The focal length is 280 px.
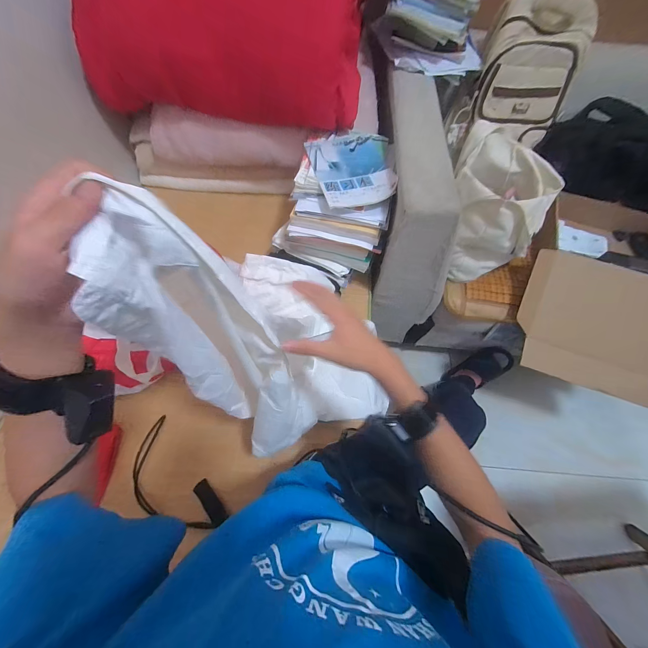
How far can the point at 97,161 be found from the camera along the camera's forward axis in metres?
0.725

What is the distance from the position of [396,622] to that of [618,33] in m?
1.676

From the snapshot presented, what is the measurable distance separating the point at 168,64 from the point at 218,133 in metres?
0.168

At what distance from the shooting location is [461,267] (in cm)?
77.9

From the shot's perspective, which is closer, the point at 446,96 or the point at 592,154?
the point at 592,154

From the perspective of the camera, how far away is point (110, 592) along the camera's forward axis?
21.0 centimetres

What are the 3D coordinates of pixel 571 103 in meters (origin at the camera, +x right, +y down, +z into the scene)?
(0.959, -0.854, 1.082)

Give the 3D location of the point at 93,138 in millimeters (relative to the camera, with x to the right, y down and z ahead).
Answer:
(-583, -470, 708)

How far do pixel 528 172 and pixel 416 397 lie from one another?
794 mm

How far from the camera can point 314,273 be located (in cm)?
66.6

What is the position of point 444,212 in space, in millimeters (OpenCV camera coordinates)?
(228, -213, 531)

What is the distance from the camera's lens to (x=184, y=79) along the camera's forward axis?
712 mm

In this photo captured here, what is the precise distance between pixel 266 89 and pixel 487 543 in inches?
38.99

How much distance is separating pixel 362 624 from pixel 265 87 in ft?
3.256

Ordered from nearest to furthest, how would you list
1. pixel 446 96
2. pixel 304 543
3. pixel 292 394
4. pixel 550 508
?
1. pixel 304 543
2. pixel 292 394
3. pixel 446 96
4. pixel 550 508

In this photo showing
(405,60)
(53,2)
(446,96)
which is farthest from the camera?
(446,96)

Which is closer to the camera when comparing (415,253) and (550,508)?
(415,253)

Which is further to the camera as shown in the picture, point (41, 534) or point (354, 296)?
point (354, 296)

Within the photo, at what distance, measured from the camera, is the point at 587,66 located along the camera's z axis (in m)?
1.015

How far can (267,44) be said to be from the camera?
0.663m

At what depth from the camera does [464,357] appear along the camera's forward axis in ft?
3.554

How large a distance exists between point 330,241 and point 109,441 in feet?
2.129

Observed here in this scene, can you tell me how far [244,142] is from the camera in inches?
31.81
